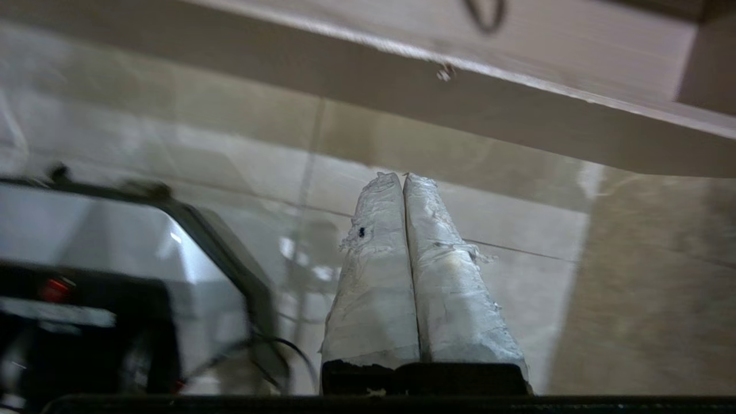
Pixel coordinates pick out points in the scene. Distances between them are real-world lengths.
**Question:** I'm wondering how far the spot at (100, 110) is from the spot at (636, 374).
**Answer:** In the real scene, the spot at (636, 374) and the spot at (100, 110) are separated by 37.0 inches, point to point.

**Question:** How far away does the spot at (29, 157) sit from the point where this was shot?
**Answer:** The depth of the spot at (29, 157) is 23.9 inches.

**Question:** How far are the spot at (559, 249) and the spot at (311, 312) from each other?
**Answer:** The segment joining the spot at (559, 249) and the spot at (311, 312) has a length of 18.9 inches.

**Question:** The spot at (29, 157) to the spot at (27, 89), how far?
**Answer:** The spot at (29, 157) and the spot at (27, 89) are 4.3 inches apart.

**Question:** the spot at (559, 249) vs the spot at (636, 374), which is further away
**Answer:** Of the spot at (559, 249) and the spot at (636, 374), the one farther from the camera is the spot at (559, 249).

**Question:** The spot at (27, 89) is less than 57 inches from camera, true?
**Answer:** yes

